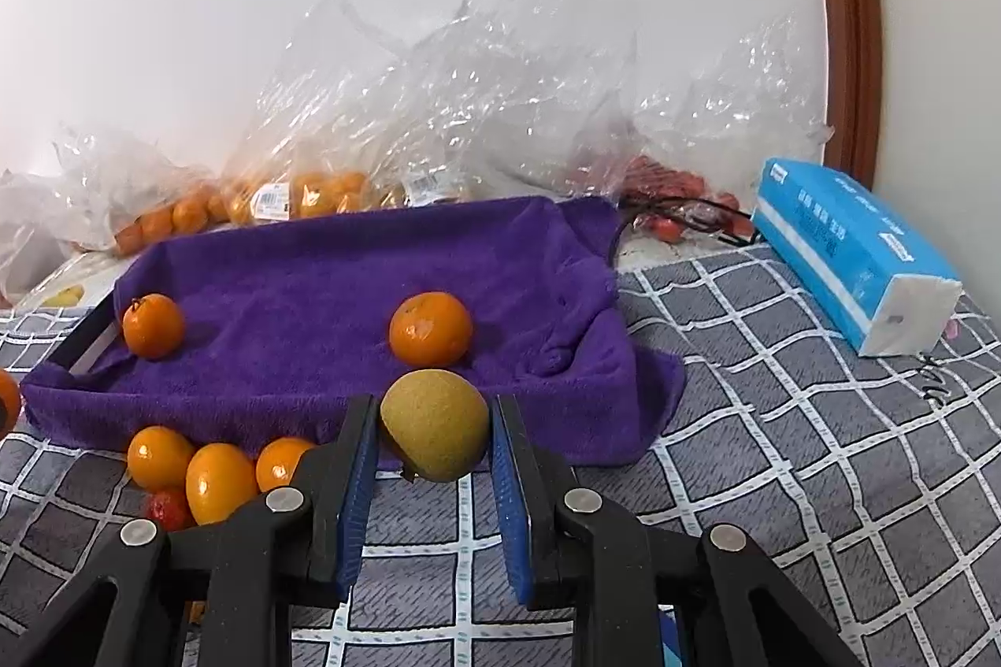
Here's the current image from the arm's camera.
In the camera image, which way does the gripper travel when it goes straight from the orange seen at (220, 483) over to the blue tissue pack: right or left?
Right

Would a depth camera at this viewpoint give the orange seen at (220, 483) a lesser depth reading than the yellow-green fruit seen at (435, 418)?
No

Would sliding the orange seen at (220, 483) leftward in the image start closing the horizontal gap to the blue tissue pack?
No

